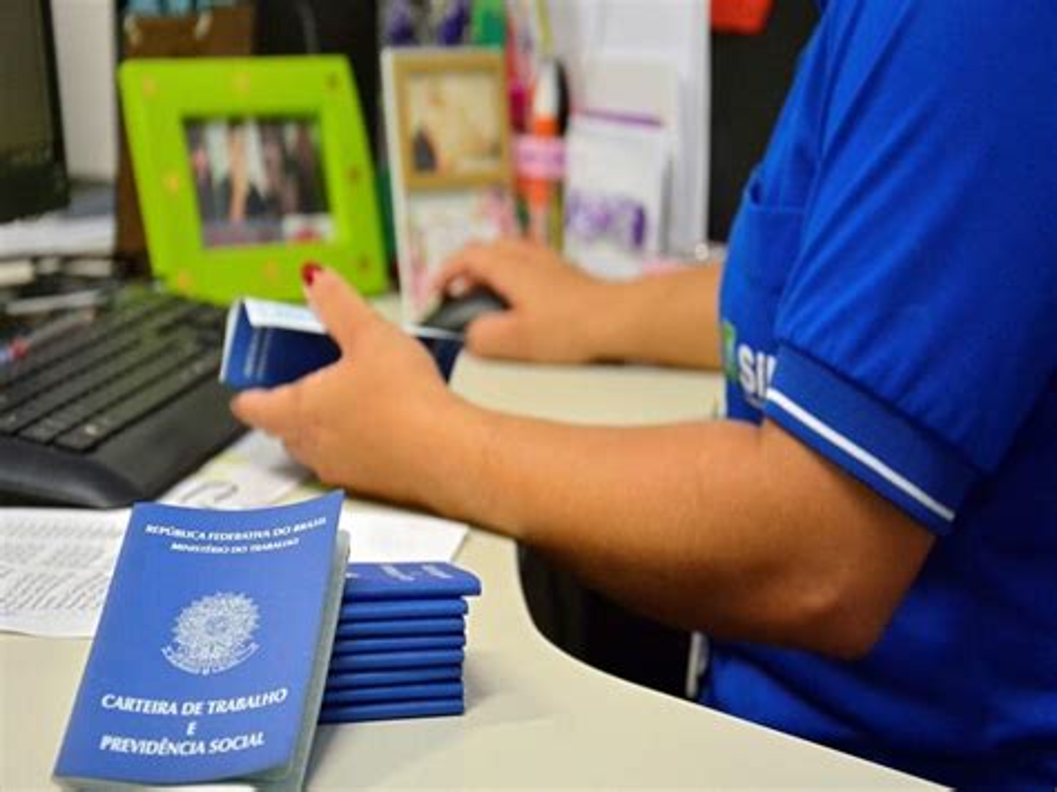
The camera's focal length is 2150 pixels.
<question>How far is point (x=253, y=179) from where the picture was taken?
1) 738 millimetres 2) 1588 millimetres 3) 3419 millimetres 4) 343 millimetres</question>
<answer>2</answer>
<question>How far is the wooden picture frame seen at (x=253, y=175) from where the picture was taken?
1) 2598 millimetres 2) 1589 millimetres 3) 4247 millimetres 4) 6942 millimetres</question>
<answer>2</answer>
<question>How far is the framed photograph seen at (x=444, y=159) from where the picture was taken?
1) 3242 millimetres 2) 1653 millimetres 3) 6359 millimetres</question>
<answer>2</answer>
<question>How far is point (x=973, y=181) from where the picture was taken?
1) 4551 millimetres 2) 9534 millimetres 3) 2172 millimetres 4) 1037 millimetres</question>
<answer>4</answer>
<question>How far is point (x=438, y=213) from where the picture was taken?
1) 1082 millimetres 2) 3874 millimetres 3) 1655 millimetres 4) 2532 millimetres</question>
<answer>3</answer>
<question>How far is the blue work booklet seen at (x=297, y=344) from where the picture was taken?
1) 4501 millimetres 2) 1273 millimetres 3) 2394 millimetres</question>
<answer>2</answer>
